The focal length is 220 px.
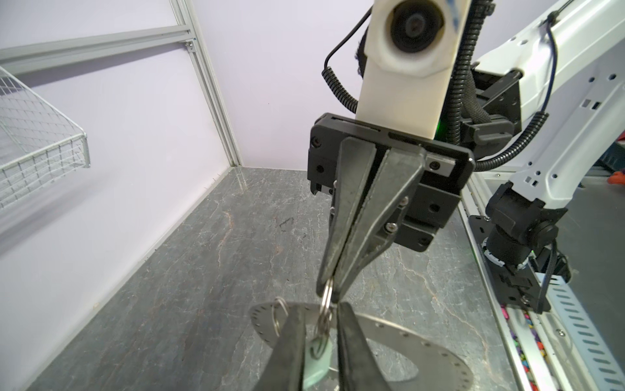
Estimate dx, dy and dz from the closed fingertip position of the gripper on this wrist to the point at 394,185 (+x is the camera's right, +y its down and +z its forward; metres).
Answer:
(0.039, -0.054, 0.015)

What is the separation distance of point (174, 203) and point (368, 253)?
0.659 m

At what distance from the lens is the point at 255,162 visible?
0.850 meters

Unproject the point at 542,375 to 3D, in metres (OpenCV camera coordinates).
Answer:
(0.309, 0.233, 0.297)

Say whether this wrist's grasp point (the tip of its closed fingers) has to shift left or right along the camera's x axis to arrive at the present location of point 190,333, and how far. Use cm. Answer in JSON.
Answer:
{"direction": "left", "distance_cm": 21.8}

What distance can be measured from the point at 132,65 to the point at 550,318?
3.029 ft

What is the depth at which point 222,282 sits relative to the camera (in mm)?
451

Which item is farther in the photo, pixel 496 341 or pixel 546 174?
pixel 496 341

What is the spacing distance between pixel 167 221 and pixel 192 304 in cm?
27.5

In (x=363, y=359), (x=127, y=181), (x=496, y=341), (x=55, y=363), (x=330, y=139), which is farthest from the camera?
(x=127, y=181)

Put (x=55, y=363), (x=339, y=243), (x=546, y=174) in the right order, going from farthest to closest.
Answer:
(x=55, y=363), (x=546, y=174), (x=339, y=243)

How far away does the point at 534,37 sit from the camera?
20.3 cm

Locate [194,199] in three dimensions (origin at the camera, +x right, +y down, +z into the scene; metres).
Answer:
(-0.371, 0.020, 0.671)

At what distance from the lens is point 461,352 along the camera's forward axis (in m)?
0.323

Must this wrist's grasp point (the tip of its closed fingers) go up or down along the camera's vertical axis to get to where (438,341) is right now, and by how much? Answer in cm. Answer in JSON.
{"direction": "down", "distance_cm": 16.3}

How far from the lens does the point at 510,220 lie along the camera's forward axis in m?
0.354

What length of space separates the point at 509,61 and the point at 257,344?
46.7 cm

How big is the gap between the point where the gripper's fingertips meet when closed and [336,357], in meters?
0.208

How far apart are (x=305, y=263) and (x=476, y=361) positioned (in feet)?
1.004

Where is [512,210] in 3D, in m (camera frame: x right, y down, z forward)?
(0.316, 0.027, 0.352)

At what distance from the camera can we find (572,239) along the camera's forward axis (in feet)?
1.458

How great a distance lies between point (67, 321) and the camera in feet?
1.343

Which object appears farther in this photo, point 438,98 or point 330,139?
point 330,139

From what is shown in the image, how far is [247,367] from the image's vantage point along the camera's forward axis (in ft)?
1.102

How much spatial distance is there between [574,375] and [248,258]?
1.778 feet

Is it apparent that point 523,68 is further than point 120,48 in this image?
No

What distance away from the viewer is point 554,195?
30.9 cm
